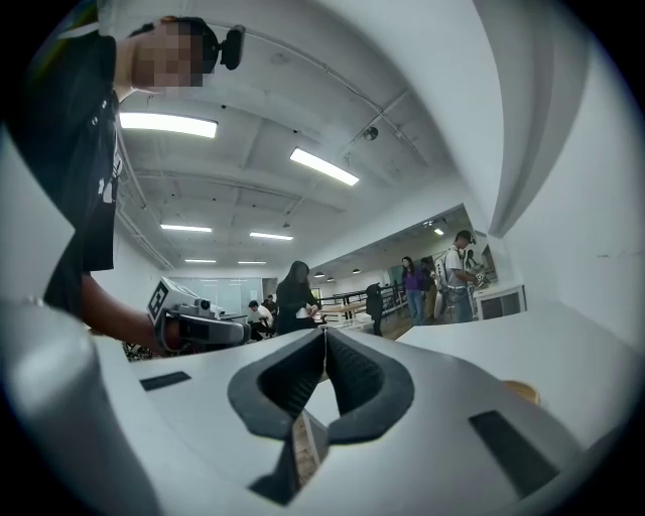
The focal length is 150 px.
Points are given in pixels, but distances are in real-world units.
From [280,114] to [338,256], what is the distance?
3769 mm

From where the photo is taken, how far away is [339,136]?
1950 mm

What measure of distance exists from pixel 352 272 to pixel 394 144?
14.055 feet

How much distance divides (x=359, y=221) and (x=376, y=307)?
2833 mm

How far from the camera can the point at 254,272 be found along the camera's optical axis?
229.58 inches

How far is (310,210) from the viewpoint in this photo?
4490 mm

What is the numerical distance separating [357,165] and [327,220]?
8.189 ft

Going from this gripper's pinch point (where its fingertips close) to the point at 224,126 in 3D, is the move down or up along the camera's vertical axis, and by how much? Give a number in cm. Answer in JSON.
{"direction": "up", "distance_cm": 190.1}

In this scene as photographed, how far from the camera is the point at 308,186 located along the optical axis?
336.6 centimetres

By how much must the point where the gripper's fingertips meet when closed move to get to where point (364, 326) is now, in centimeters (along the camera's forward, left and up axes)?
(145.9, -47.1, -77.1)

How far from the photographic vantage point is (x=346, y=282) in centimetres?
550.0

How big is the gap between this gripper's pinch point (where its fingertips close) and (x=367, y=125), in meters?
2.397

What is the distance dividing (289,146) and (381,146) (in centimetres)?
157.6

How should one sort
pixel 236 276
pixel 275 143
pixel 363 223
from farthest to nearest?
pixel 236 276 → pixel 363 223 → pixel 275 143

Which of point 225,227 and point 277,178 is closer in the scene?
point 277,178

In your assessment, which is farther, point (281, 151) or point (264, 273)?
point (264, 273)

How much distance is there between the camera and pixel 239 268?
5709 mm

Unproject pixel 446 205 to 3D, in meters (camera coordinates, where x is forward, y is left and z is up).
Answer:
(2.272, -2.289, 0.873)

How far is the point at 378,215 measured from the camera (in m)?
3.538

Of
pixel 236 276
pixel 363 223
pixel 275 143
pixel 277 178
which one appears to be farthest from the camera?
pixel 236 276

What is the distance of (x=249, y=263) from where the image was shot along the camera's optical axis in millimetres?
5880

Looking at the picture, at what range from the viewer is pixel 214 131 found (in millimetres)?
1194

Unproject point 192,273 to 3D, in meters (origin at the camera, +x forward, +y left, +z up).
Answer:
(5.069, 5.311, -0.871)

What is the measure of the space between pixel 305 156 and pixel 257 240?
16.132 ft

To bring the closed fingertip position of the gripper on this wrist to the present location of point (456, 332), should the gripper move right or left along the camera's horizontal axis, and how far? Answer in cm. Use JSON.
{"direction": "right", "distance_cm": 81.0}

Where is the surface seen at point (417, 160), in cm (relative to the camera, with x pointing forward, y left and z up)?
(256.7, -197.1, 190.6)
